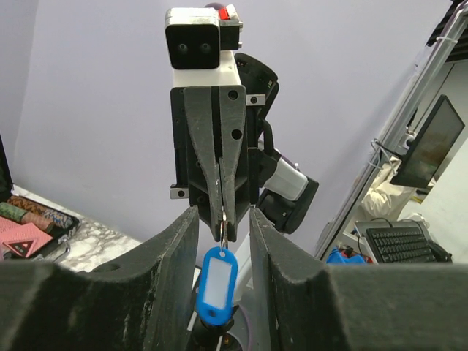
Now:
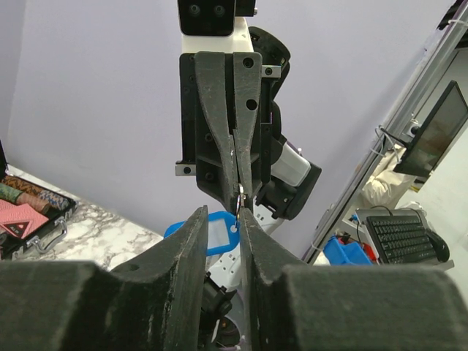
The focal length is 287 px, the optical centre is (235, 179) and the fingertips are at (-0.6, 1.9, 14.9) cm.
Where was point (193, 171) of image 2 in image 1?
[186, 194]
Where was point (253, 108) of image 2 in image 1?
[238, 138]
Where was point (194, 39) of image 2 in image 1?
[183, 72]
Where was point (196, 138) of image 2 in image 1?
[187, 164]
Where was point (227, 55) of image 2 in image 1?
[213, 88]
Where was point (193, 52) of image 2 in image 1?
[182, 86]
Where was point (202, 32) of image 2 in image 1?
[190, 66]
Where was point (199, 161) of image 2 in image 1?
[191, 186]
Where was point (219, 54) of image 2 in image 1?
[205, 88]
